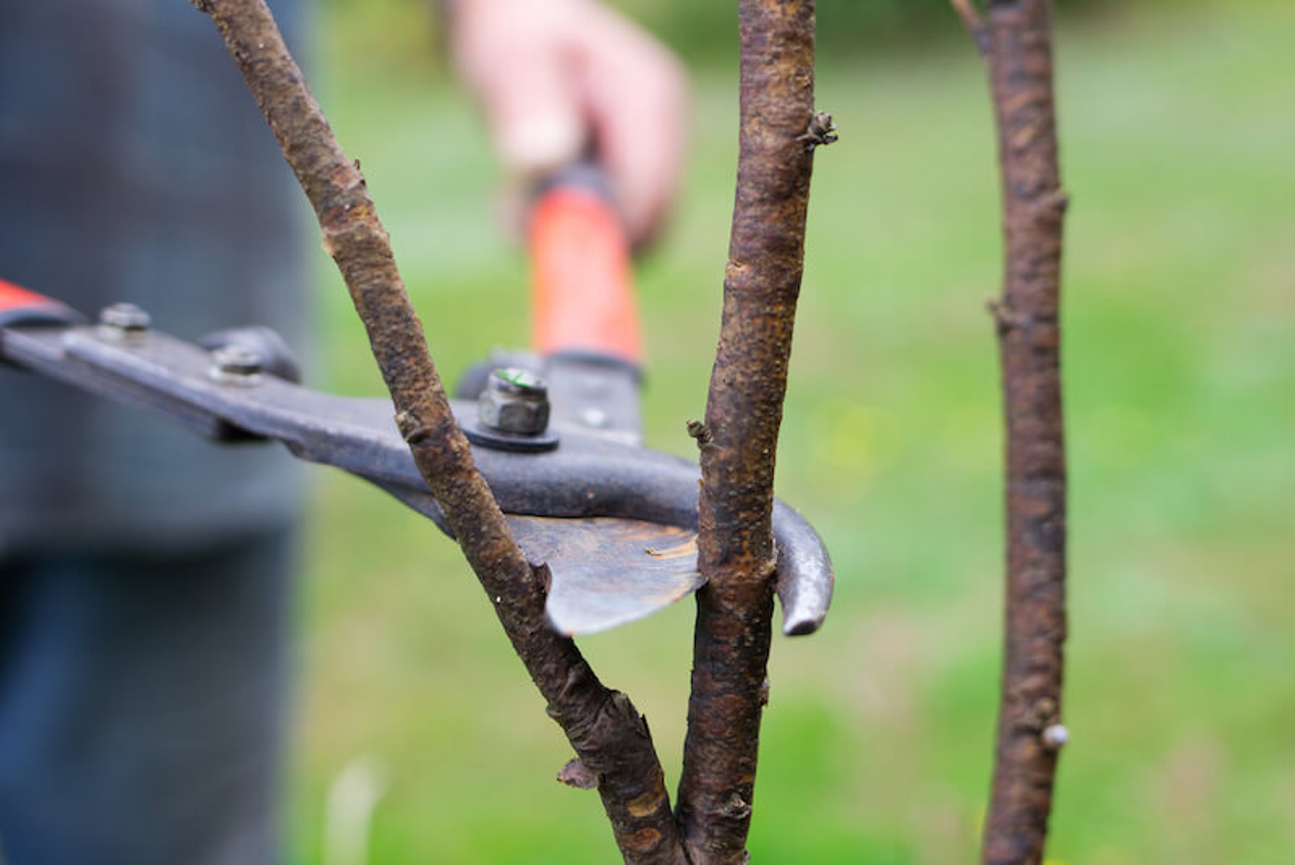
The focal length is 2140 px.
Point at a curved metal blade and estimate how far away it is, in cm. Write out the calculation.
Location: (609, 569)
Edge pixels: (526, 556), (704, 580)
Size in the image = √((704 − 526)² + (580 − 556)²) = 180 px
Physical size ≈ 4.7 cm
Distance = focal length × physical size ÷ size in the image = 2140 × 4.7 ÷ 180 = 55.9 cm
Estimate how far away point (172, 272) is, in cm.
96.7
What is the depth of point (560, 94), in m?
0.998
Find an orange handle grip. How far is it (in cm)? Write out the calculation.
Location: (581, 277)
Edge pixels: (562, 187), (598, 353)
Size in the image = √((598 − 562)² + (353 − 187)²) = 170 px
Physical size ≈ 6.9 cm
Distance = focal length × physical size ÷ size in the image = 2140 × 6.9 ÷ 170 = 86.9 cm
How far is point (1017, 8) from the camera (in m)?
0.627
